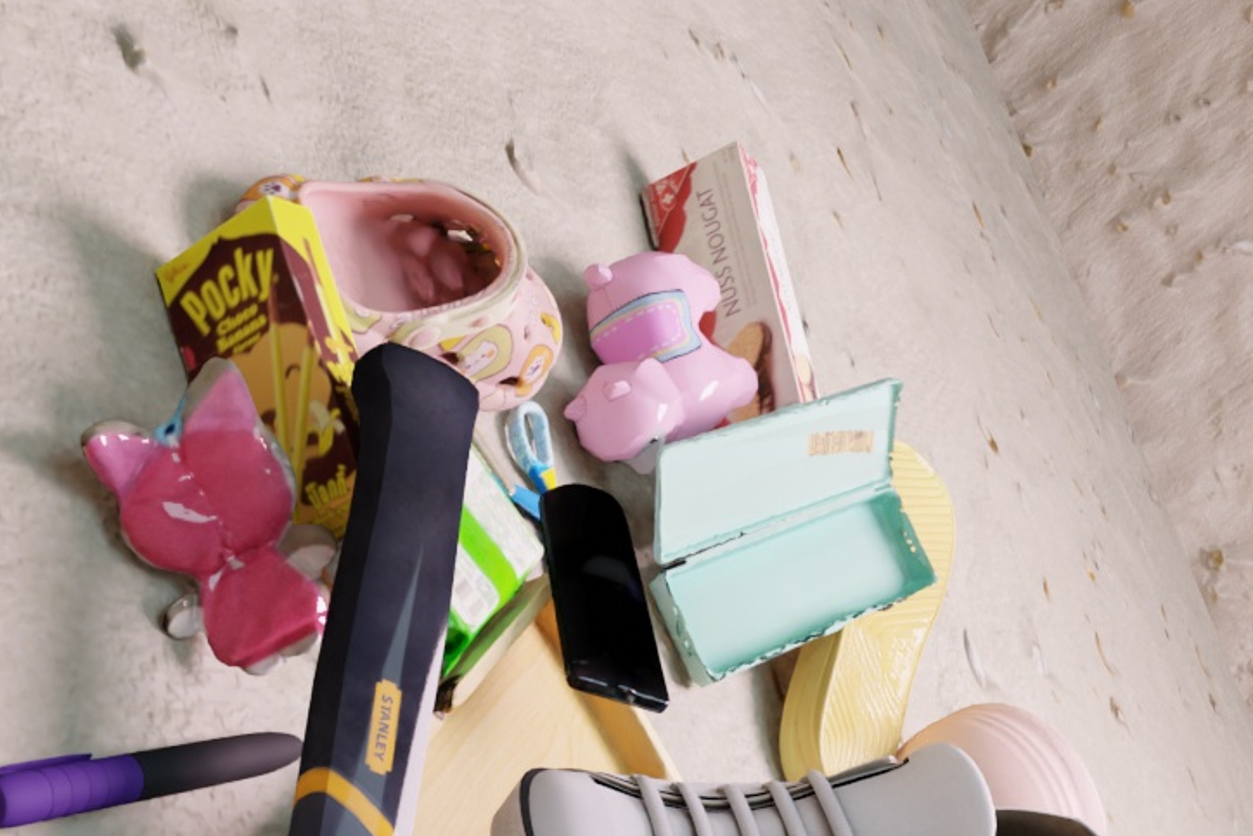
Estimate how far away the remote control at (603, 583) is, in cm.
69.4
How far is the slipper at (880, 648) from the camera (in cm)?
97.4
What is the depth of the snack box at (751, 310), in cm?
100.5
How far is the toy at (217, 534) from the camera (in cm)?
53.9
